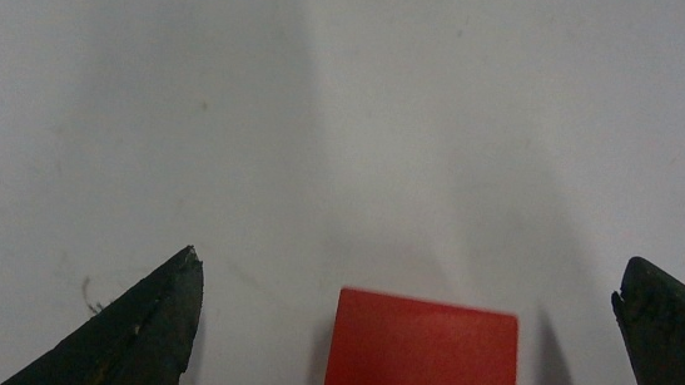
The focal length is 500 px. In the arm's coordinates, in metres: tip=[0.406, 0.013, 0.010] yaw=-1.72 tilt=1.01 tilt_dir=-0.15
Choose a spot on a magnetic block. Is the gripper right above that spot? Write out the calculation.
Magnetic block: pixel (415, 370)
Going straight down, the gripper lands at: (401, 293)
Offset right in the picture ≈ 0.000 m
Offset up in the picture ≈ -0.020 m
Picture right, in the arm's axes = (cos(yaw), sin(yaw)) = (cos(-1.72), sin(-1.72)) = (-0.149, -0.989)
Picture up, in the arm's axes = (-sin(yaw), cos(yaw)) = (0.989, -0.149)
Move = offset right · picture right + offset up · picture up = 0.000 · (-0.149, -0.989) + (-0.020) · (0.989, -0.149) = (-0.020, 0.003) m
Target = tip + move = (0.406, 0.013) + (-0.020, 0.003) = (0.386, 0.016) m
Length of the move = √((-0.020)² + 0.003²) = 0.02022 m
Lined up (within 0.02 m)? 0.02022 ≥ 0.02, so no
